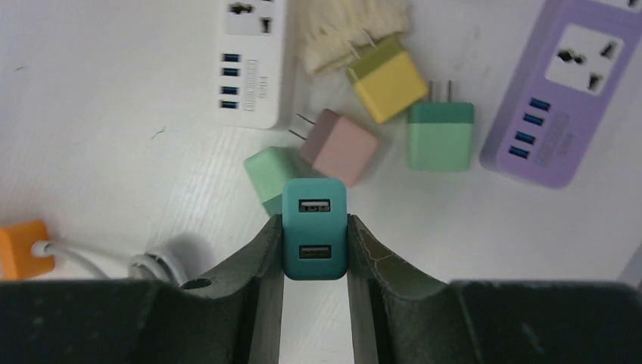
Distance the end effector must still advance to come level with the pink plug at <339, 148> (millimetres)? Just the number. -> 79
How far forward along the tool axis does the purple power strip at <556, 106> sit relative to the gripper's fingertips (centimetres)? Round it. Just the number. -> 8
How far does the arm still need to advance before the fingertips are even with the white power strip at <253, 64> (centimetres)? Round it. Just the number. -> 12
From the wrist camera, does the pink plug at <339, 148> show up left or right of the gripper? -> right
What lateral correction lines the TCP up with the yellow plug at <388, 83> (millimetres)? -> right 47
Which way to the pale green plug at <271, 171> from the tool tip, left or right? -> left
